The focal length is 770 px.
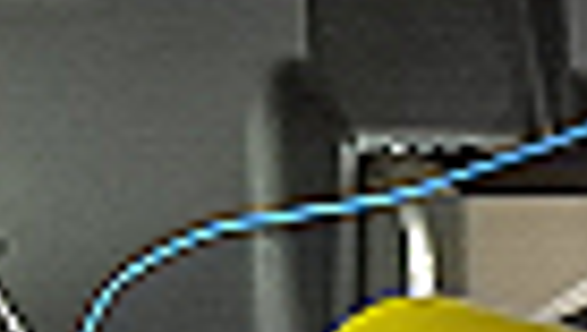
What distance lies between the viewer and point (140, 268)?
390 mm

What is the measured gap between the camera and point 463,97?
1.766ft

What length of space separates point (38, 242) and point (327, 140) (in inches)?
6.46

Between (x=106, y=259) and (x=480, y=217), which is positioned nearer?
(x=480, y=217)

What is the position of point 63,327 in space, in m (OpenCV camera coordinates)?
(-0.118, 0.083, 0.382)

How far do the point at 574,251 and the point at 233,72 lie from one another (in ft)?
0.685

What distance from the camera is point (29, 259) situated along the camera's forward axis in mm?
381

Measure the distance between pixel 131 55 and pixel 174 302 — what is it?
13.8 cm

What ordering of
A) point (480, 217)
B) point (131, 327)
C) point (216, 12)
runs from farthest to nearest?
point (216, 12)
point (131, 327)
point (480, 217)

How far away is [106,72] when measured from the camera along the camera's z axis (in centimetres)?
41.7

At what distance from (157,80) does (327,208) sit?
0.121m

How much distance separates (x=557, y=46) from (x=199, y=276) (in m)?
0.305

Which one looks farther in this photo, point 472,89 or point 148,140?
point 472,89

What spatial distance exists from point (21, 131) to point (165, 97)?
3.20 inches

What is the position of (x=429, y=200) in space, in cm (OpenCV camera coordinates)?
(6.3, 1.6, 37.4)

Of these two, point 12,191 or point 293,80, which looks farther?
point 293,80

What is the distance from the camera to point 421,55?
0.533 meters

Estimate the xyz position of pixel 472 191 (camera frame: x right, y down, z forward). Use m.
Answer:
(0.088, 0.013, 0.402)

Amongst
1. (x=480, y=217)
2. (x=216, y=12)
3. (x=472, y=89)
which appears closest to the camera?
(x=480, y=217)

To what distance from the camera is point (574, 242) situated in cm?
31.9

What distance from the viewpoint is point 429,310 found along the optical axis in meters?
0.170

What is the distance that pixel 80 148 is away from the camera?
40.2 centimetres

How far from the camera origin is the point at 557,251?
0.325 metres
